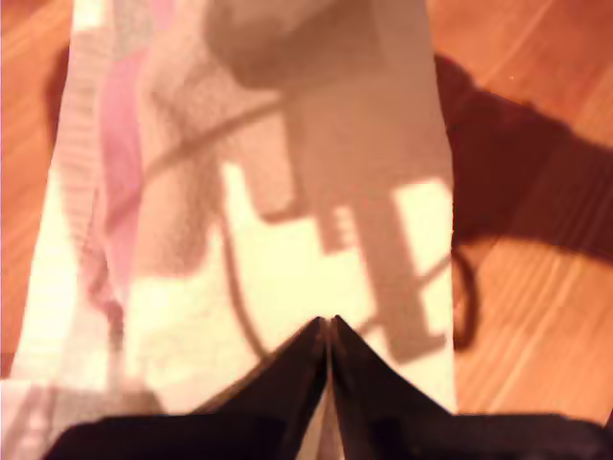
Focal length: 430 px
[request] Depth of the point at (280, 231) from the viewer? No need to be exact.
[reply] About 136mm
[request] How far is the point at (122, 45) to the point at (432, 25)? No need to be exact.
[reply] About 132mm
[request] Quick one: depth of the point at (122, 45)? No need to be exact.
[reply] About 145mm
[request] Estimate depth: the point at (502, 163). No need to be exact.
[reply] About 195mm
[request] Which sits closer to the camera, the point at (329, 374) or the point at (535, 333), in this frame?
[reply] The point at (329, 374)
